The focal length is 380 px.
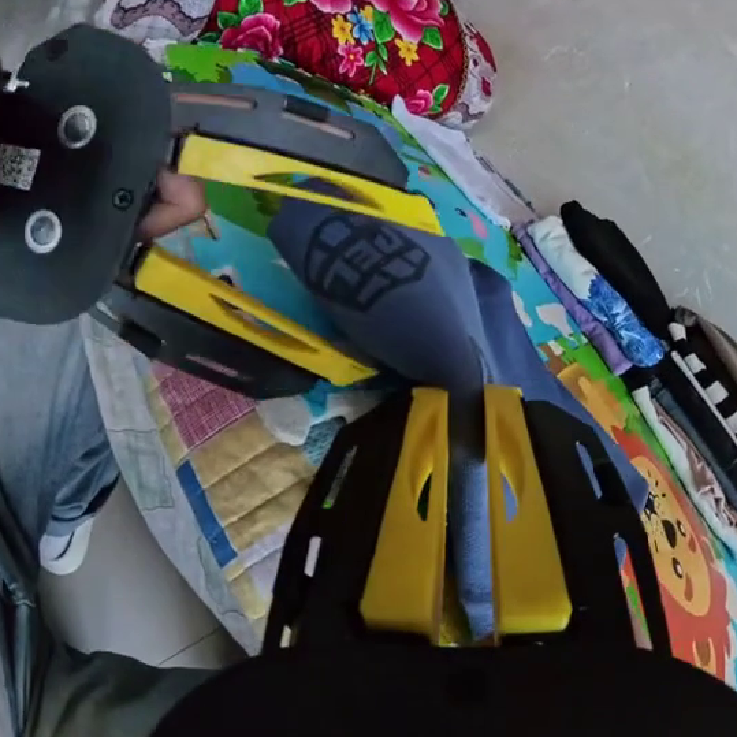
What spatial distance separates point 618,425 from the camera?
55.9 centimetres

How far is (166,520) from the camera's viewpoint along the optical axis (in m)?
0.350

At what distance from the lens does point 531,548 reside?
6.3cm

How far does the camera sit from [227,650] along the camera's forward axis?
62.8 centimetres

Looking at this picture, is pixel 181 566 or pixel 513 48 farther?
pixel 513 48

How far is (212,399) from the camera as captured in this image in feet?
0.941

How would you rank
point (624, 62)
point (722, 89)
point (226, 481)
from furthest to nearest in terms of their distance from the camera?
point (624, 62), point (722, 89), point (226, 481)

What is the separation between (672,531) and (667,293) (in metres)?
0.761

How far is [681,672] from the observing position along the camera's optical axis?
0.104 ft

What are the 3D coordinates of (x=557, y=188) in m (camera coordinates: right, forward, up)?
(0.563, 1.034, 0.584)

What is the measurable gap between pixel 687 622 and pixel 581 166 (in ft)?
3.917

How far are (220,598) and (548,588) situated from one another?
0.355m

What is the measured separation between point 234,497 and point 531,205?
3.983ft

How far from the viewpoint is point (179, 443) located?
0.284m

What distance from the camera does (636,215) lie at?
0.881m

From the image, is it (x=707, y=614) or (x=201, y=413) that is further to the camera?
(x=707, y=614)

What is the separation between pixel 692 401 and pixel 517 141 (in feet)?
3.203

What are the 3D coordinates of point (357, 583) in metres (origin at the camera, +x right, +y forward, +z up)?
(-0.004, 0.064, -0.039)

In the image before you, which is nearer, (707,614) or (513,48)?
(707,614)

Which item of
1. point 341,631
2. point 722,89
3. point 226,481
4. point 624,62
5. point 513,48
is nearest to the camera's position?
point 341,631

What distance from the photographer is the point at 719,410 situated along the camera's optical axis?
21.02 inches

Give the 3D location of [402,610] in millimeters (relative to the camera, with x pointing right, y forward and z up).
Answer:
(4, 59, -42)

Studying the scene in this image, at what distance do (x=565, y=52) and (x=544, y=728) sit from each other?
4.779 ft
